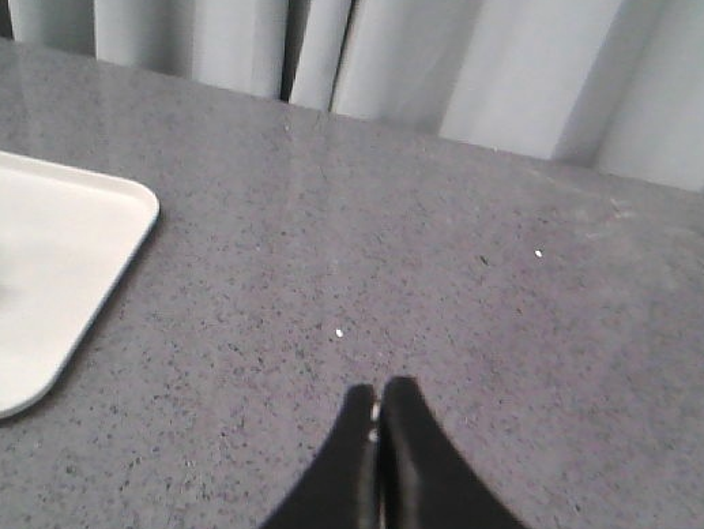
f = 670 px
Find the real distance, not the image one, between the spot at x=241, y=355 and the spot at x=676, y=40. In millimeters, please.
I'd say 506 millimeters.
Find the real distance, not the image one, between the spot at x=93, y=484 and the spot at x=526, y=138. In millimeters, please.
I'd say 516 millimeters.
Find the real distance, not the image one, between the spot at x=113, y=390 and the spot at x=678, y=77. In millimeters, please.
I'd say 577 millimeters.
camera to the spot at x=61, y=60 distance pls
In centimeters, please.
Estimated at 66.3 centimeters.
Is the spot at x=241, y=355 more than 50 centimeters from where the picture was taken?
Nope
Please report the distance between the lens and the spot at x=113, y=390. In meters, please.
Maybe 0.386 meters.
